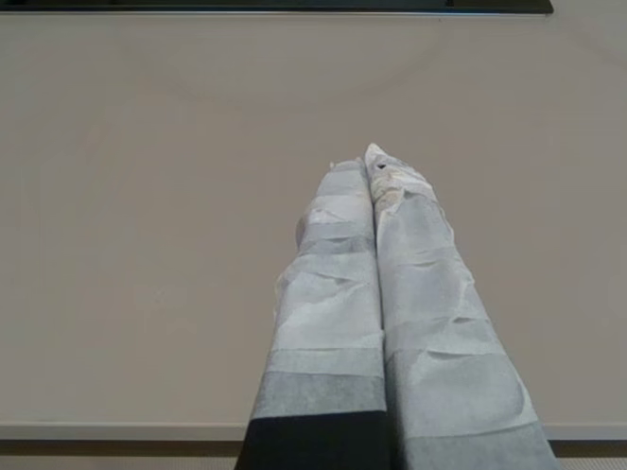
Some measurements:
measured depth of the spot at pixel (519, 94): 345 mm.
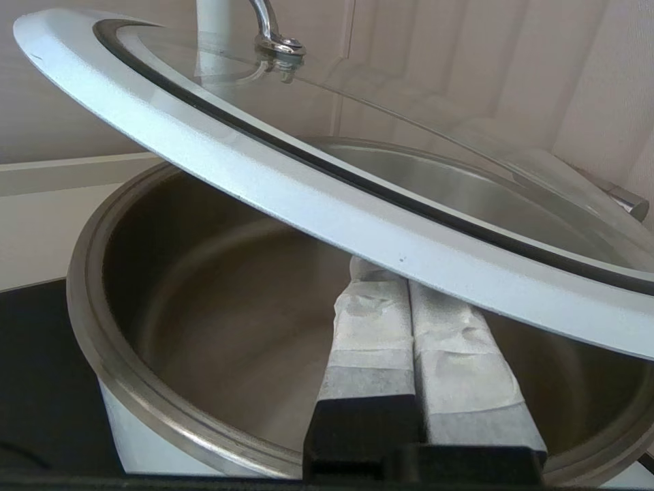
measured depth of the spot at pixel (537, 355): 277 mm.
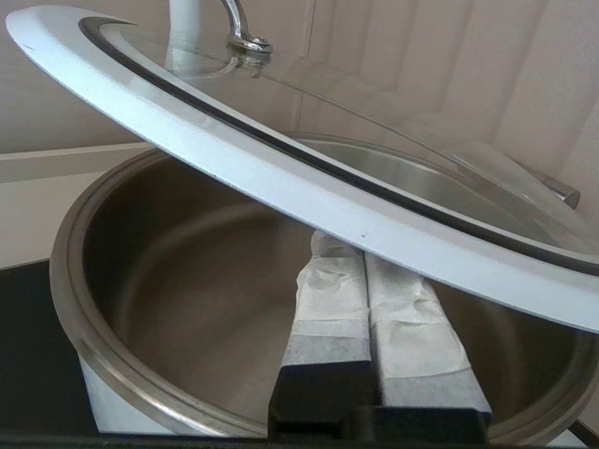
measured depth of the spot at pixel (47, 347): 295 mm.
